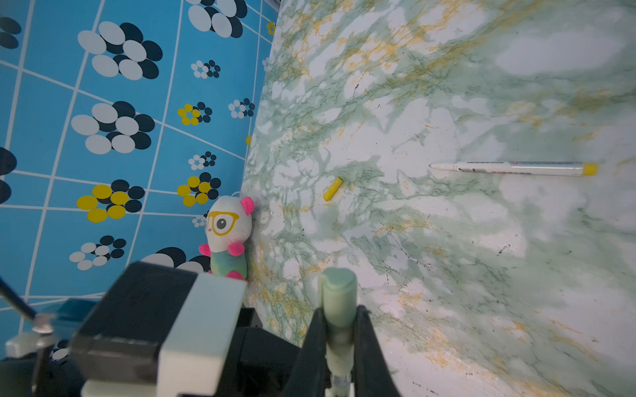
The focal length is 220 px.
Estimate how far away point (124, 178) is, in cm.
45.9
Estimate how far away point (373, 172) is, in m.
0.313
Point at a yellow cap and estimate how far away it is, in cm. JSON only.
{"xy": [590, 167], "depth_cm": 17.6}
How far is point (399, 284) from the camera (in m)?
0.269
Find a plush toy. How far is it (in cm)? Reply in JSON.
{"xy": [228, 225], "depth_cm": 45.2}
